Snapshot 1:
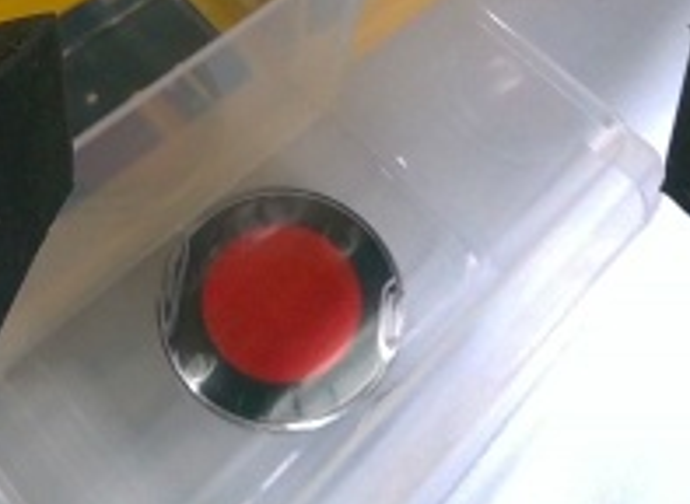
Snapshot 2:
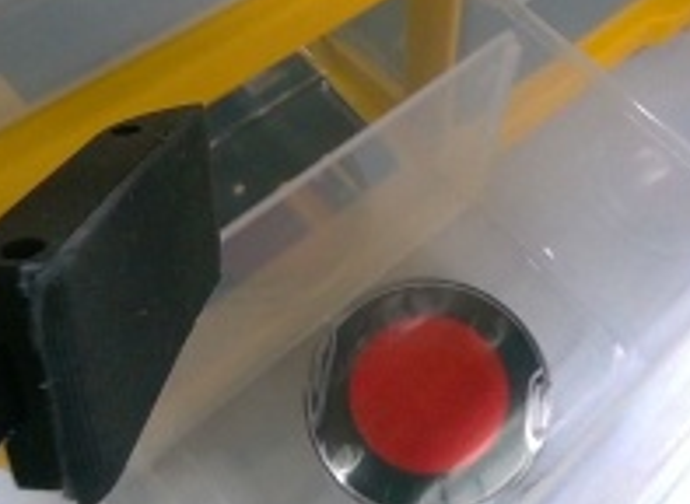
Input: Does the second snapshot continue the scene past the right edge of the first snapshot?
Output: no
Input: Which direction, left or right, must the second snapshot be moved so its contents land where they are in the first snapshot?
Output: left
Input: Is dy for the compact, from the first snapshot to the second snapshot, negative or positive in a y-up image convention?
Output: negative
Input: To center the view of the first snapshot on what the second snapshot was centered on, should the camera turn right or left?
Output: left
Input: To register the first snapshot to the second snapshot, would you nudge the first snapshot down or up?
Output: down
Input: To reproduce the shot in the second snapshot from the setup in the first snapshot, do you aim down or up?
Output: up
